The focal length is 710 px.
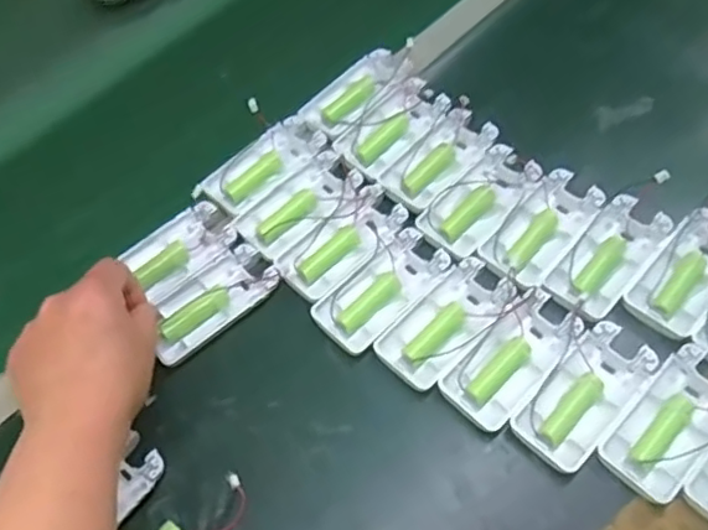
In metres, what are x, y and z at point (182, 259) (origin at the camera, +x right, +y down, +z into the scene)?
(-0.119, -0.004, 0.489)

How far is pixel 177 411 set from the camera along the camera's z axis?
1.443 ft

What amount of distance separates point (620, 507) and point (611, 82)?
0.332 metres

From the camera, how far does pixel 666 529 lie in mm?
400

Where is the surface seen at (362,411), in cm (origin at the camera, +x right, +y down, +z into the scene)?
(0.5, 9.1, 44.0)

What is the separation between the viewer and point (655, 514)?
0.406 metres

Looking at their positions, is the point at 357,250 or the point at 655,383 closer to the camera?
the point at 655,383

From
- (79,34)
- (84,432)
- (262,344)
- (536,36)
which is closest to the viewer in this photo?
(84,432)

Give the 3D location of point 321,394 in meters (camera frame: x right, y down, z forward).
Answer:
(-0.020, 0.081, 0.446)

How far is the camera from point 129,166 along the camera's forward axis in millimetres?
574

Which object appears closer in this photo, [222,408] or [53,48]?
[222,408]

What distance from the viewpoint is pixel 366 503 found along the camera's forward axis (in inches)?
16.15

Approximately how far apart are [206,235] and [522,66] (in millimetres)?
299

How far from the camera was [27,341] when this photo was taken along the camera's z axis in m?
0.376

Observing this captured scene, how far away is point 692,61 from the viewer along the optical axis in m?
0.553

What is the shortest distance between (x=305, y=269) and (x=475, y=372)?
13.1cm

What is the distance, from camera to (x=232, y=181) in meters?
0.526

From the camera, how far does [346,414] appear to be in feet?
1.443

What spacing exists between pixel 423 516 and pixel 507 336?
121 mm

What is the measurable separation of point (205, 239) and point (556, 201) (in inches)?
9.93

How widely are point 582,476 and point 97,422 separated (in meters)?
0.273

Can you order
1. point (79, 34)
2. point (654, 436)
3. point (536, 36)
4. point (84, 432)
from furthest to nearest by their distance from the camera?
point (79, 34) > point (536, 36) > point (654, 436) > point (84, 432)

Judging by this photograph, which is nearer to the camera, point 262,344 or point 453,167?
point 262,344
